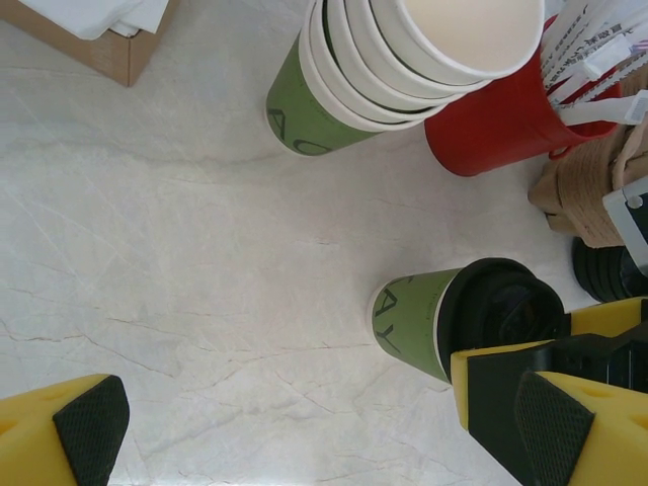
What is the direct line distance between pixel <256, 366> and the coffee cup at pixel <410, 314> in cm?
11.4
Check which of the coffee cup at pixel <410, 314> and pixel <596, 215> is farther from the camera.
pixel <596, 215>
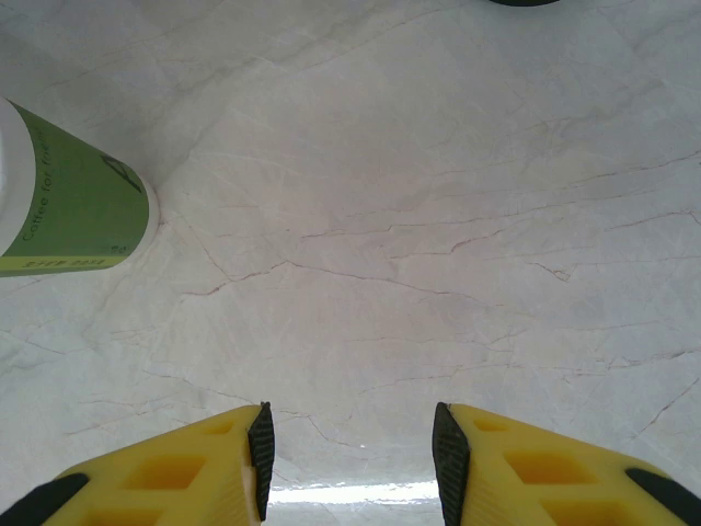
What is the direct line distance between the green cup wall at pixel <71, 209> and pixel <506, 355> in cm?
21.6
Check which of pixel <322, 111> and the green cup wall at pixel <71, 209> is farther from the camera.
pixel <322, 111>
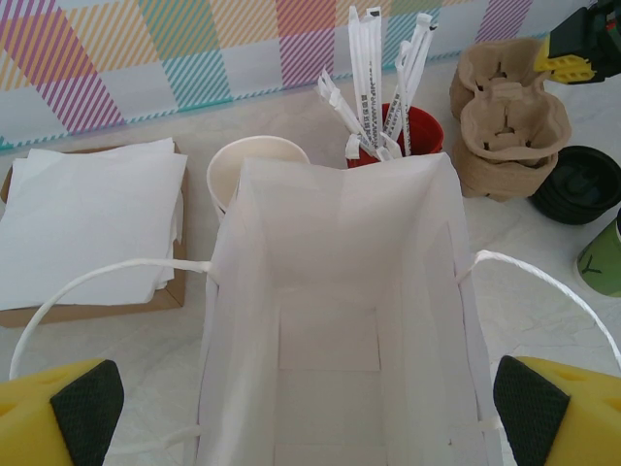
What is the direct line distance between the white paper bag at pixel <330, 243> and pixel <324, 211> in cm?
4.9
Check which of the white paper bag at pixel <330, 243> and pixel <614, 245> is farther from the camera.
pixel <614, 245>
